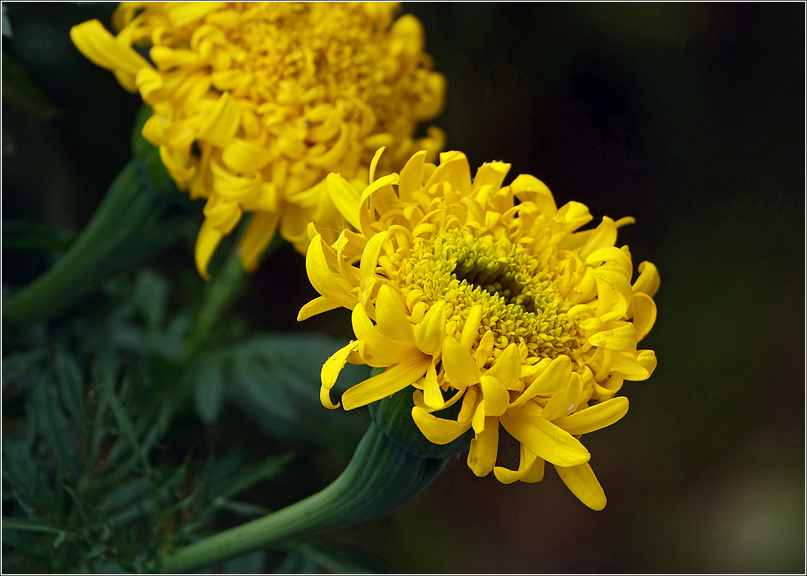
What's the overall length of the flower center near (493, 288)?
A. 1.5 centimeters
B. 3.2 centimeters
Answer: B
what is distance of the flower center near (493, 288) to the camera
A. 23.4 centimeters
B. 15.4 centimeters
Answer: B
